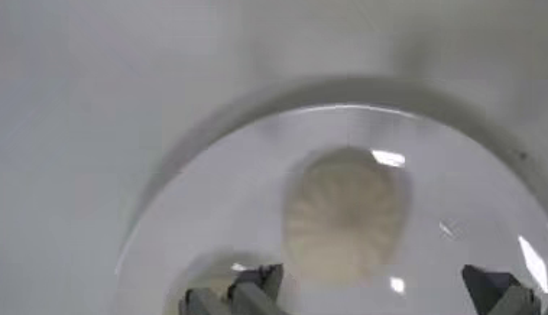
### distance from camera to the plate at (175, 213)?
32.2 centimetres

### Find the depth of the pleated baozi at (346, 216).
32.3 centimetres

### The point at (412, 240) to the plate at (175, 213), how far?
16.1 centimetres

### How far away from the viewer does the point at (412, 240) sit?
32.0 centimetres

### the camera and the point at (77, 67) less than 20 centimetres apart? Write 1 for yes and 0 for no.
0

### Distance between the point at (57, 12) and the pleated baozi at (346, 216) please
24.5 centimetres

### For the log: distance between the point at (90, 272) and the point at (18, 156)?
9.3 centimetres

